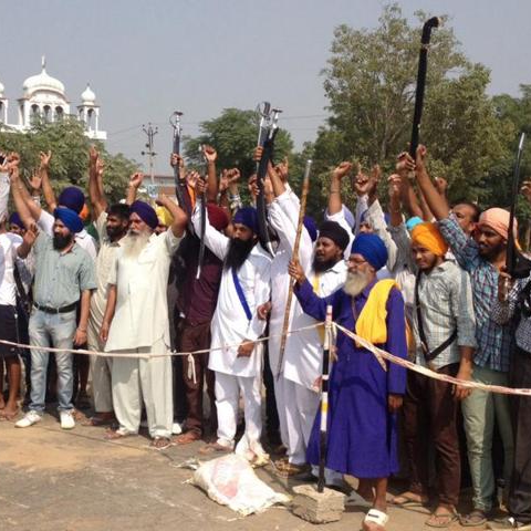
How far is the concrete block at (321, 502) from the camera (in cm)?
495.7
